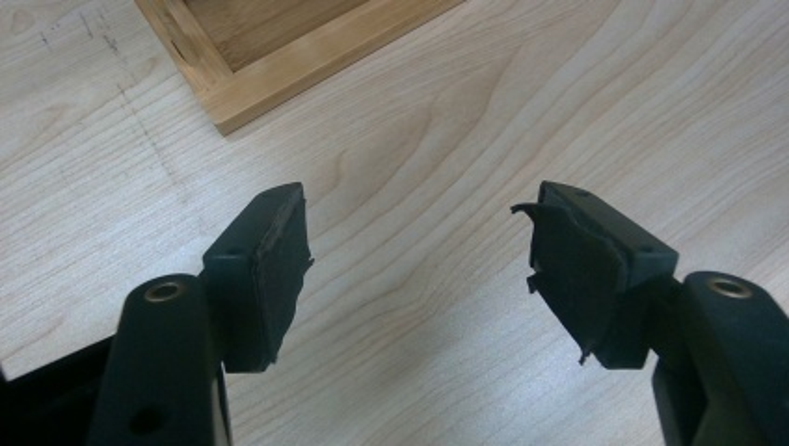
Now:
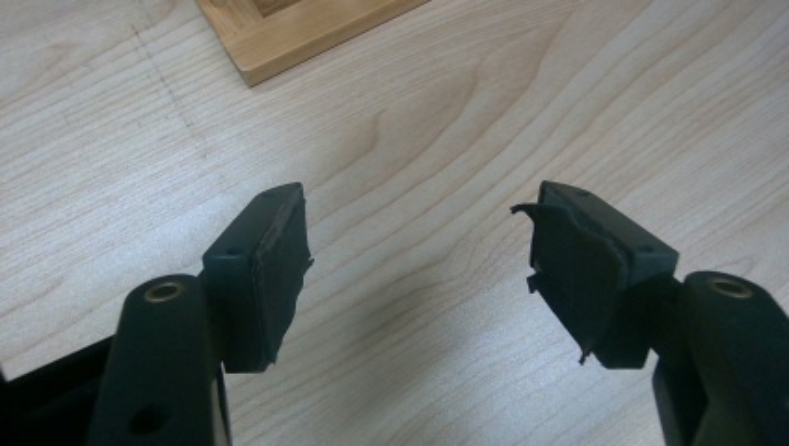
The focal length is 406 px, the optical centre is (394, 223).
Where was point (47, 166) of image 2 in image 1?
[47, 218]
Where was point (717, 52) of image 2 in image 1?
[658, 77]
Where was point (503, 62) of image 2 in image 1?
[455, 98]
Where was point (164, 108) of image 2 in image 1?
[148, 159]
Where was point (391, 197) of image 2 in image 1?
[353, 231]
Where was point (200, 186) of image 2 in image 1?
[181, 229]
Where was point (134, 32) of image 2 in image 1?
[120, 91]
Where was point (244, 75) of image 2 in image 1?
[218, 126]
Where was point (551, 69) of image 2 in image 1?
[501, 102]
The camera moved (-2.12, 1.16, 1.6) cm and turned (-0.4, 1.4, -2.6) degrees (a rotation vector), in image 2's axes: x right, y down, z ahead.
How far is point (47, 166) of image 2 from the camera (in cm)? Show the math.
Same point in image 1: (47, 218)
Lens distortion: small
Corrected for the turn = (47, 218) rotated by (0.4, -1.4, 2.6) degrees = (30, 199)
Shift in y = 199 - 166 = 33 px
Pixels from centre = 199 - 223 = -24 px
Depth = (focal length * move down - pixels from centre * move ahead) / shift = (406 * 1.16 - (-24) * 1.6) / 33 = (470.96 - (-38.4)) / 33 = 509.36 / 33 = 15.4 cm
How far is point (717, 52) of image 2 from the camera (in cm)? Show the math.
Same point in image 1: (658, 77)
Lens distortion: small
Corrected for the turn = (658, 77) rotated by (0.4, -1.4, 2.6) degrees = (651, 88)
Shift in x = 651 - 717 = -66 px
Pixels from centre = 651 - 394 = 257 px
Depth = (focal length * move right - pixels from centre * move ahead) / shift = (406 * (-2.12) - 257 * 1.6) / (-66) = (-860.72 - 411.2) / (-66) = -1271.92 / (-66) = 19.3 cm
